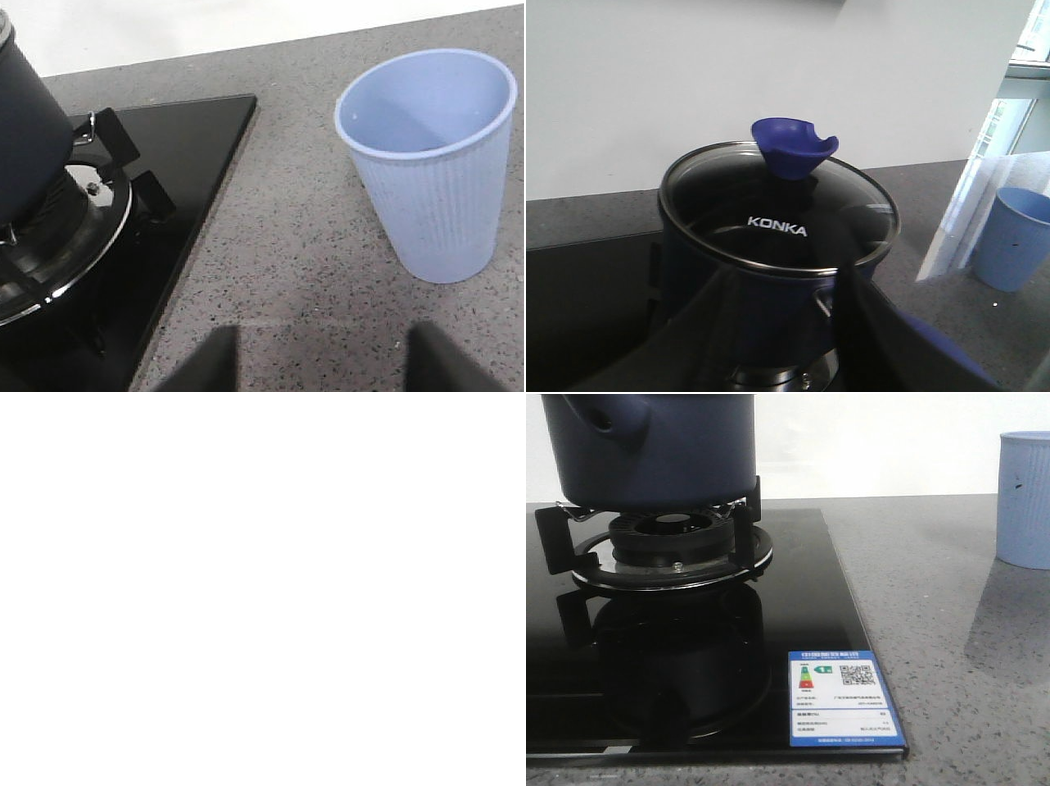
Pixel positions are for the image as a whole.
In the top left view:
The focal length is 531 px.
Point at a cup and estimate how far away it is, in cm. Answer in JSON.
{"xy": [433, 164], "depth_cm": 21.9}
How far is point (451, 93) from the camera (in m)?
0.27
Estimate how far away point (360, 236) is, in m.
0.35
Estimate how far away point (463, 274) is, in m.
0.29
